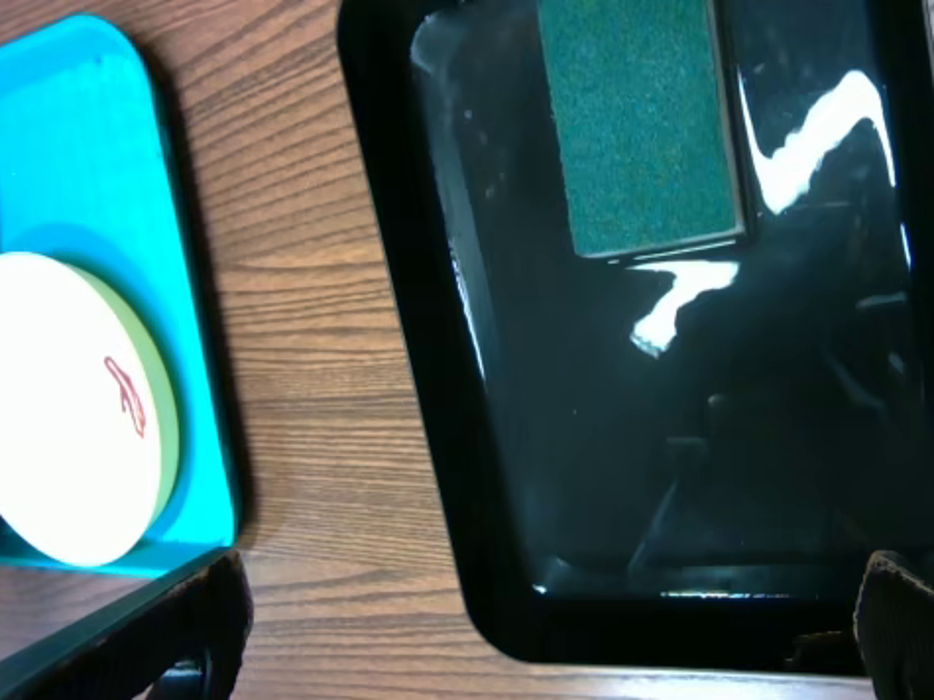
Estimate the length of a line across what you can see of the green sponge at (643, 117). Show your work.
True size ≈ 5.5 cm
Edge pixels: (557, 131), (723, 106)
Apparent size = √((723 - 557)² + (131 - 106)²) = 168 px
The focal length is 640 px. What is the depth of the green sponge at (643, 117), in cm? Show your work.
Distance = focal length × true size / apparent size = 640 × 5.5 / 168 = 21.0 cm
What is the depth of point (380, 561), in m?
0.324
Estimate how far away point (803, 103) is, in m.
0.217
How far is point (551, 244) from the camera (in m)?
0.260
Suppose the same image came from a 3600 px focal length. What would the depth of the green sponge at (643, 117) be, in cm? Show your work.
Distance = focal length × true size / apparent size = 3600 × 5.5 / 168 = 117.9 cm
